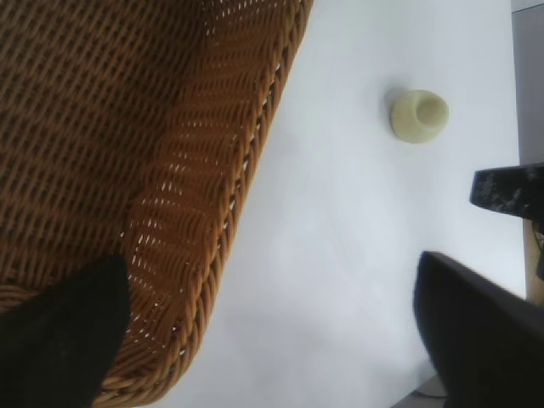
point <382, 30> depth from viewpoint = 462 millimetres
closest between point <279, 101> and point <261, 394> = point <279, 101>
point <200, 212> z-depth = 250 millimetres
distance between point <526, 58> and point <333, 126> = 427 millimetres
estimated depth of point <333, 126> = 423 millimetres
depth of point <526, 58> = 668 millimetres
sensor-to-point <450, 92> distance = 549 millimetres
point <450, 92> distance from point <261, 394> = 414 millimetres
